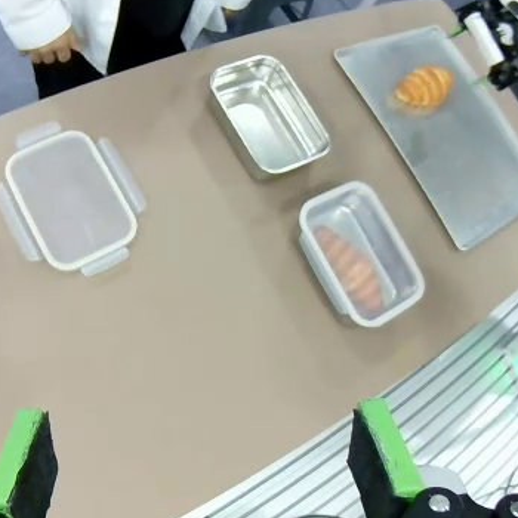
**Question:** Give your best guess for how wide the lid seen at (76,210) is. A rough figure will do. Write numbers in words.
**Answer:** thirteen centimetres

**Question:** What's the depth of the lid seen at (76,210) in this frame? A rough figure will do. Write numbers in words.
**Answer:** seventy centimetres

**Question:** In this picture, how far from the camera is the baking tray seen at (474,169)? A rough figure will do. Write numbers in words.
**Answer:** eighty-seven centimetres

